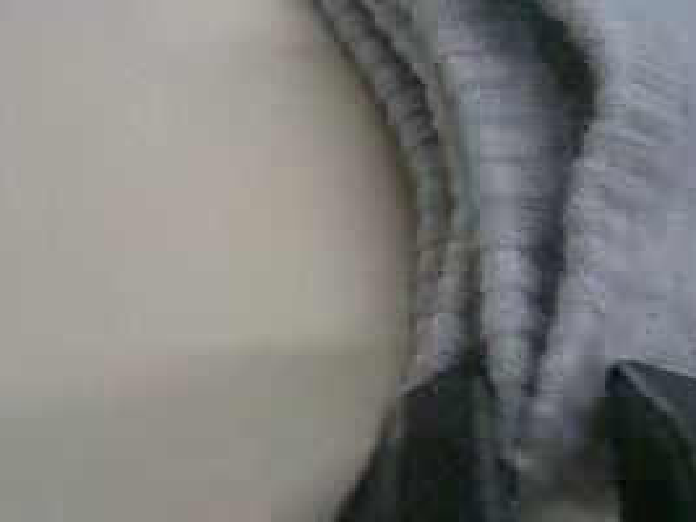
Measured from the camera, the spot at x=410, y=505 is 7.1 cm away.
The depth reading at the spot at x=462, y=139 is 10.3 cm.
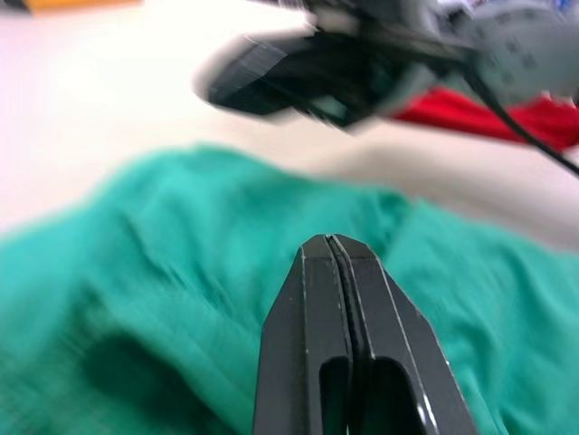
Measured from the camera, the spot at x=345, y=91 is 17.7 cm away.
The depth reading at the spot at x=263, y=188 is 18.6 cm.
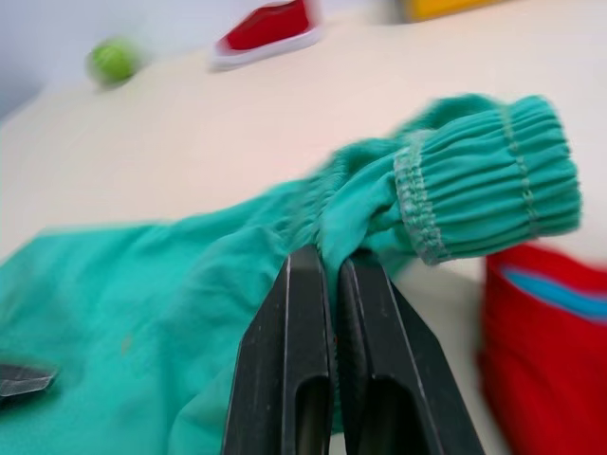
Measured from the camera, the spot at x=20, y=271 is 26.0 cm away.
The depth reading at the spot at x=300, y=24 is 53.1 cm.
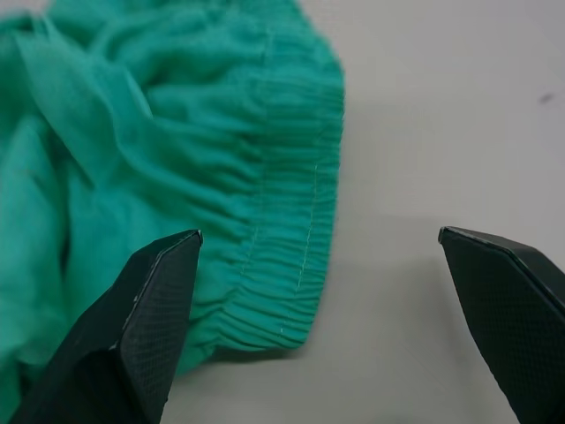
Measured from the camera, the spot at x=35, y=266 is 9.1 cm away.
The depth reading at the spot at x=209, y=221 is 10.8 cm.
